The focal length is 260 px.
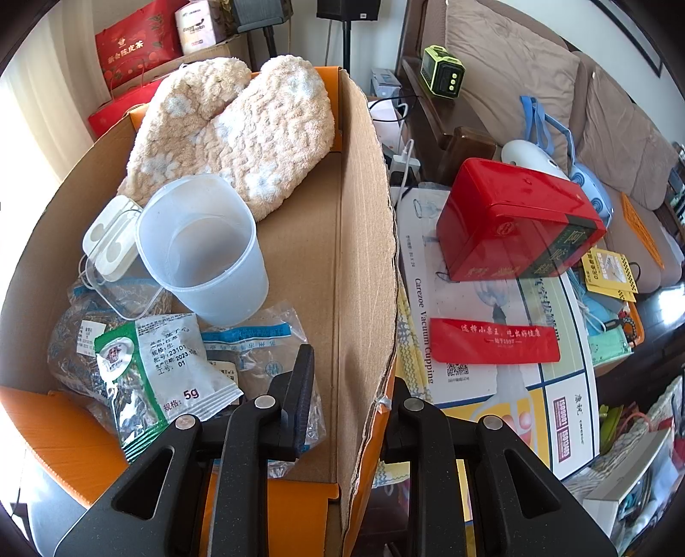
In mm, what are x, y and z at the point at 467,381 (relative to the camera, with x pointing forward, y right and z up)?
(221, 127, -93)

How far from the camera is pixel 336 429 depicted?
0.128m

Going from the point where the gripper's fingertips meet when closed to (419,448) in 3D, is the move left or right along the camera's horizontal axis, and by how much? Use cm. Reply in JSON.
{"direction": "right", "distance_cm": 2.1}

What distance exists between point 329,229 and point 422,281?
0.134m

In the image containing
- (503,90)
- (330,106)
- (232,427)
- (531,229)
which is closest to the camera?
(232,427)

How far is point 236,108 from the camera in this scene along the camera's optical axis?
0.166 m

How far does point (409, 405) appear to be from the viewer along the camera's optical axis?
7.6 centimetres

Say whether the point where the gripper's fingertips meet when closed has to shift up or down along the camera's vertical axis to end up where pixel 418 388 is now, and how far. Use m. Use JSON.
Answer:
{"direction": "down", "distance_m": 0.026}

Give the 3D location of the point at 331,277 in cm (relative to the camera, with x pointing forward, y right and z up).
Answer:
(17.0, -0.3, 0.5)

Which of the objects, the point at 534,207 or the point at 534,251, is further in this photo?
the point at 534,251

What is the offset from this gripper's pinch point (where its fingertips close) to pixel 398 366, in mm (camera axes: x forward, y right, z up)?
(20, 36, -12)

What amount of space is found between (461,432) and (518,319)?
0.253 meters

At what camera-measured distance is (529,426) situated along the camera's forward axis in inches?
7.57

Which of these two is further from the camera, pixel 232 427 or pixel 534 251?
pixel 534 251

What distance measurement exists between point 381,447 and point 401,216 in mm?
292

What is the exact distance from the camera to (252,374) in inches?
5.50

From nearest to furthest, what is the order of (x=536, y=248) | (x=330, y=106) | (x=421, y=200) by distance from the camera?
(x=330, y=106) < (x=536, y=248) < (x=421, y=200)

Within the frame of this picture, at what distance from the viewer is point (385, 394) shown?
0.210ft

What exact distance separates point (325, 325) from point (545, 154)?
700mm

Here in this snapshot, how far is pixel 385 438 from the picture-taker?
6.7 centimetres

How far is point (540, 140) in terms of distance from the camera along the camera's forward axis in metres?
0.479

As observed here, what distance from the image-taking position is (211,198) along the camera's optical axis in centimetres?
13.5

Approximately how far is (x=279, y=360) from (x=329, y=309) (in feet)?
0.139

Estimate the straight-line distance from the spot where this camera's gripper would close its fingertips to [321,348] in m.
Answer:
0.024

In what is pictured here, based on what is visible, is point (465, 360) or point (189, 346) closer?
point (189, 346)

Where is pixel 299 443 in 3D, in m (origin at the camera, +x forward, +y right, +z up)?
(0.071, -0.011, -0.049)

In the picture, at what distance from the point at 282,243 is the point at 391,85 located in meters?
0.759
